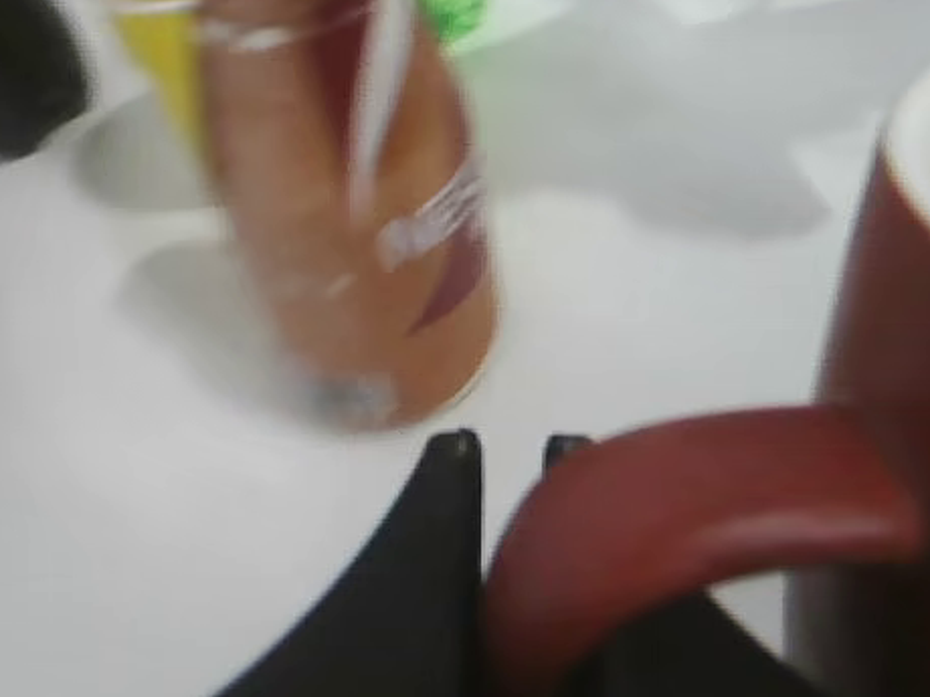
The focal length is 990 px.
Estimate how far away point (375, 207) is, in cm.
18.9
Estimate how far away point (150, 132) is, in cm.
33.7
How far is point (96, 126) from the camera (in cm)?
34.5
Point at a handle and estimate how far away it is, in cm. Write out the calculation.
Position in the image: (660, 514)
Endpoints: (484, 637), (868, 442)
Apparent span = √((868 - 484)² + (637 - 442)²) = 431 px
Actual span ≈ 3.3 cm
Distance from the camera = focal length × actual span / apparent span = 990 × 3.3 / 431 = 7.6 cm
